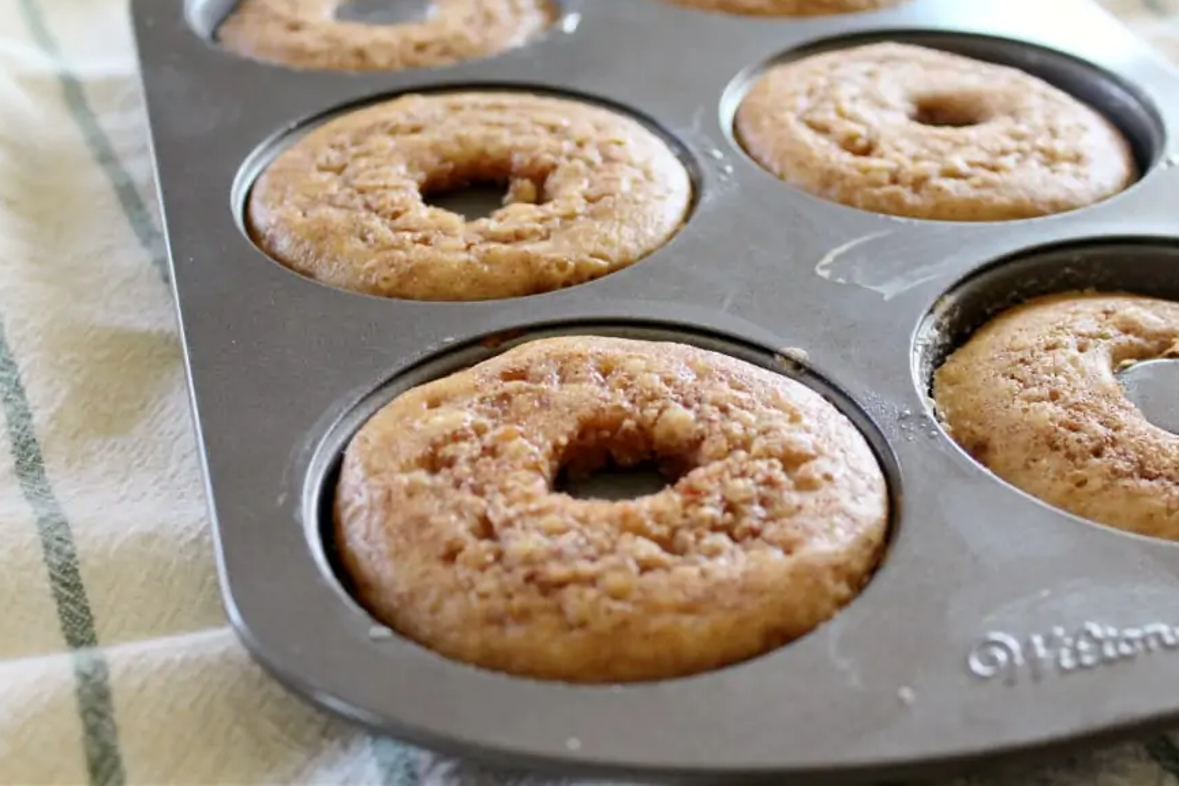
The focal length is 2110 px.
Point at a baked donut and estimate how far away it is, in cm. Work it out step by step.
Pixel: (597, 558)
Opposite edges: (335, 513), (883, 505)
Size in pixels = sqrt((883 - 335)^2 + (513 - 505)^2) = 548 px
Actual size ≈ 8.2 cm
Depth = focal length * actual size / size in pixels = 2110 * 8.2 / 548 = 31.6 cm
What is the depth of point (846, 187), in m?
0.397
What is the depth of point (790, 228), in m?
0.379
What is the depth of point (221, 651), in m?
0.319
